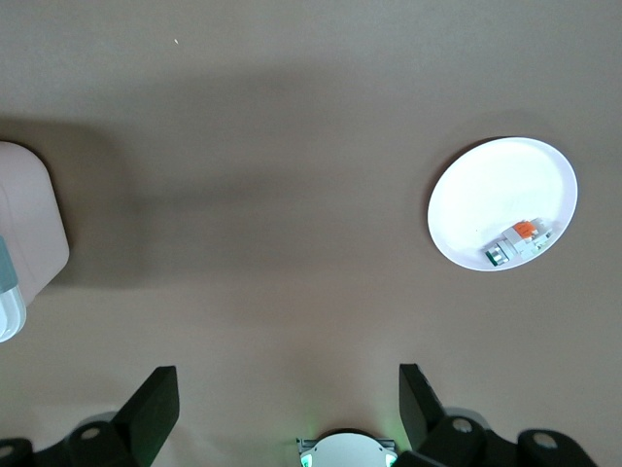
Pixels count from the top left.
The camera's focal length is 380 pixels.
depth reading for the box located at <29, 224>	0.45 metres
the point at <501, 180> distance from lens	0.48 metres
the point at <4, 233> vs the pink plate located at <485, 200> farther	the pink plate located at <485, 200>
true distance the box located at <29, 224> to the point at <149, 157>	0.16 metres
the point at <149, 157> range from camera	0.49 metres
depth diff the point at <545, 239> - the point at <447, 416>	0.37 metres
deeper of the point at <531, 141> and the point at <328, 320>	the point at <328, 320>
